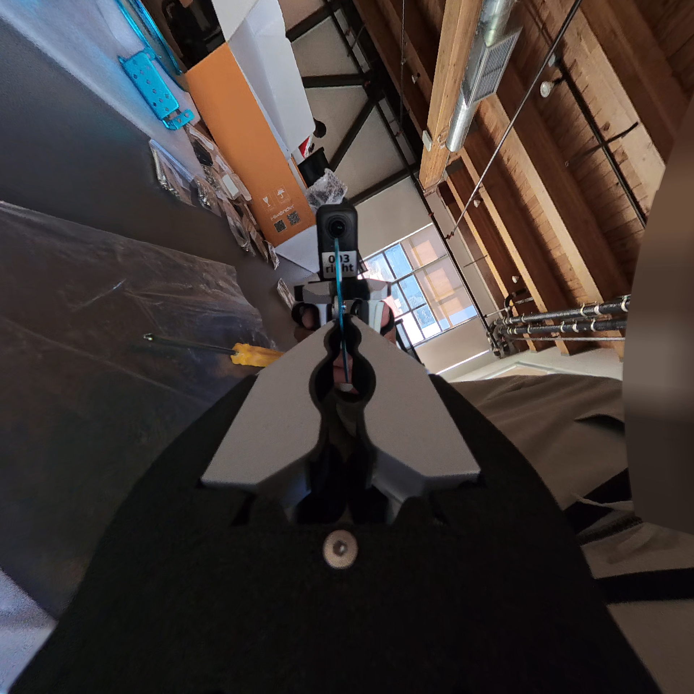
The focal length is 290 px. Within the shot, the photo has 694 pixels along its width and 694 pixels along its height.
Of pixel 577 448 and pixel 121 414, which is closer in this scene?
pixel 121 414

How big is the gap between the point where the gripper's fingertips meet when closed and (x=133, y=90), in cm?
30.7

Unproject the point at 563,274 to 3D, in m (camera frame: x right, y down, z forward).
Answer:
(3.118, -1.039, 4.197)

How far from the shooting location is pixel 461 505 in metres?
0.060

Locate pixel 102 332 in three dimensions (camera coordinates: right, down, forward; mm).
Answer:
(-110, -6, 131)

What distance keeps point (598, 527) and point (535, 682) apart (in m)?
0.275

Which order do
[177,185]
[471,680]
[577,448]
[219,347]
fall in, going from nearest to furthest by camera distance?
[471,680]
[219,347]
[177,185]
[577,448]

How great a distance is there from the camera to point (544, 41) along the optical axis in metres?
2.819

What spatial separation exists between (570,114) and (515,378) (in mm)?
4068

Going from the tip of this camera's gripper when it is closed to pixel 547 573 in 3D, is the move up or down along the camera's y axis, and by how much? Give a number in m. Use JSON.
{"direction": "down", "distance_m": 0.053}

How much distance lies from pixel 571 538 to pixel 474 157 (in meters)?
5.701

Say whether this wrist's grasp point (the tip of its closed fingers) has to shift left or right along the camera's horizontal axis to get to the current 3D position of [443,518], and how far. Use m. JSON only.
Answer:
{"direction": "right", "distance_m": 0.019}

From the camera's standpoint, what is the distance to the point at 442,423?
0.078 m

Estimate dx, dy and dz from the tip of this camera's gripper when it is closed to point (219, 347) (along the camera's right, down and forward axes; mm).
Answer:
(-88, 15, 47)

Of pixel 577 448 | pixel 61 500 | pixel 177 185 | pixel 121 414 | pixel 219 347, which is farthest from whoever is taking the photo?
pixel 577 448

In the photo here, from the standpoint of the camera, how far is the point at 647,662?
169 millimetres

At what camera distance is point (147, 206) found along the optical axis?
0.680 ft

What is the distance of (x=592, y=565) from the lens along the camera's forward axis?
216mm

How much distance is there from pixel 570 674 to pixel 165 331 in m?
0.193

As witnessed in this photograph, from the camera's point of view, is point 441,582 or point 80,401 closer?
point 441,582

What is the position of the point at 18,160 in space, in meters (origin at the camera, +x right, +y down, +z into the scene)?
(-0.148, -0.084, 0.131)

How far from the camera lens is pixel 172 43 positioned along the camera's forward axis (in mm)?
3276

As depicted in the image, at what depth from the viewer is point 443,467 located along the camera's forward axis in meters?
0.067

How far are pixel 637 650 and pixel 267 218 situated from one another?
56.0 cm

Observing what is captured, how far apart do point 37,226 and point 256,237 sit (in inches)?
11.40

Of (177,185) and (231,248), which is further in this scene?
(231,248)

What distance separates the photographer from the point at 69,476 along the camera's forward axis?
0.097 m
